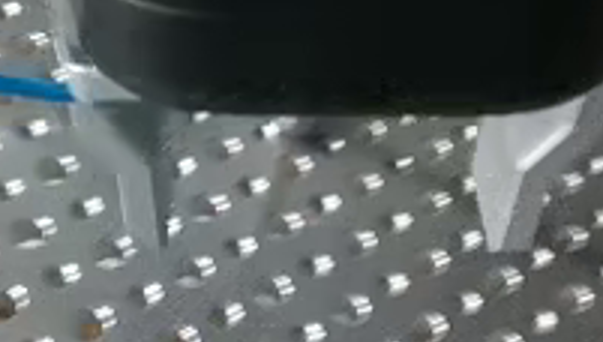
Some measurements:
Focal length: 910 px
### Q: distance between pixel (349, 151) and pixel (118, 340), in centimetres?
~8.8 centimetres

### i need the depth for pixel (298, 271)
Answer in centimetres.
~22.8 centimetres

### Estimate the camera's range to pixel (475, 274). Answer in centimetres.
~24.2 centimetres

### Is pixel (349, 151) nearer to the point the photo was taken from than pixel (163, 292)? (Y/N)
N

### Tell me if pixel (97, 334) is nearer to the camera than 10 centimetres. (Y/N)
N

